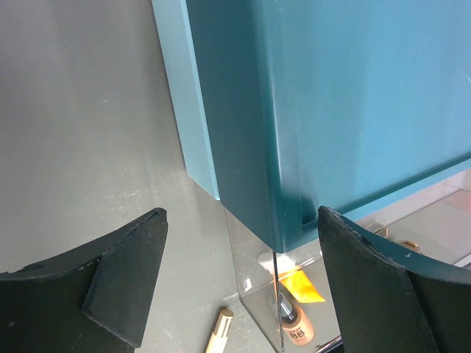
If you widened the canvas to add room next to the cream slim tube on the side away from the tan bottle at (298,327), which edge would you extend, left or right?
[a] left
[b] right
a
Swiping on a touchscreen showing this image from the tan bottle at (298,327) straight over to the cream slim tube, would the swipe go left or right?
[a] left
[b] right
a
